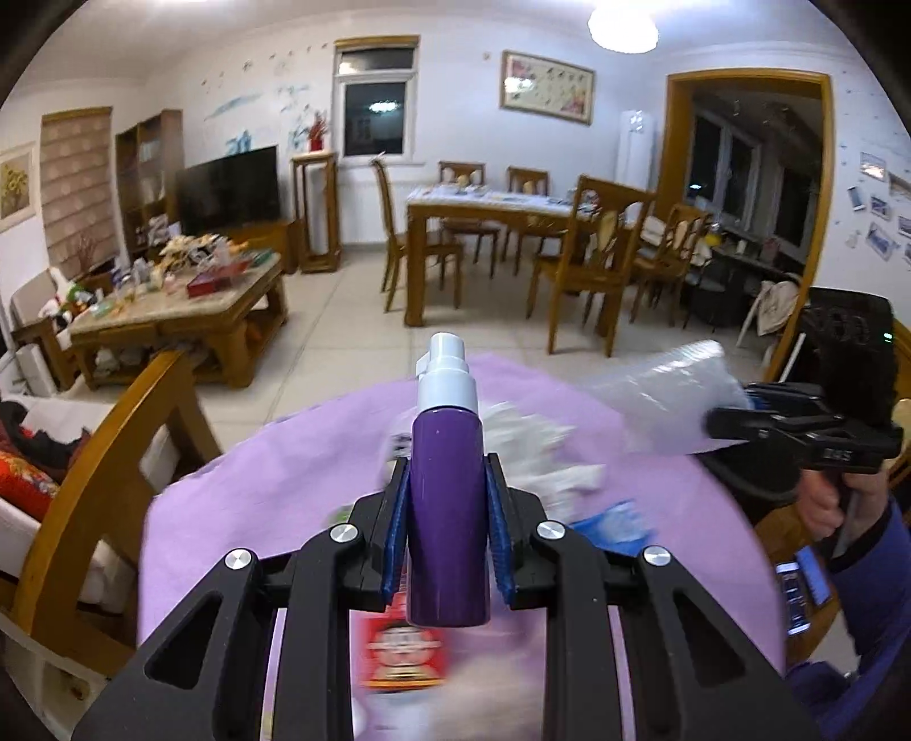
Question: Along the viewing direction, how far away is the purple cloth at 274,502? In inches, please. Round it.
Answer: 10 in.

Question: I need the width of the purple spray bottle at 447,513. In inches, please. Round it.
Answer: 1 in.

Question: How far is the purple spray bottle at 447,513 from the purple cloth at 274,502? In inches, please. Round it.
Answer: 9 in.

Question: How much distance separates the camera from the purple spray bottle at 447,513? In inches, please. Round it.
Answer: 4 in.

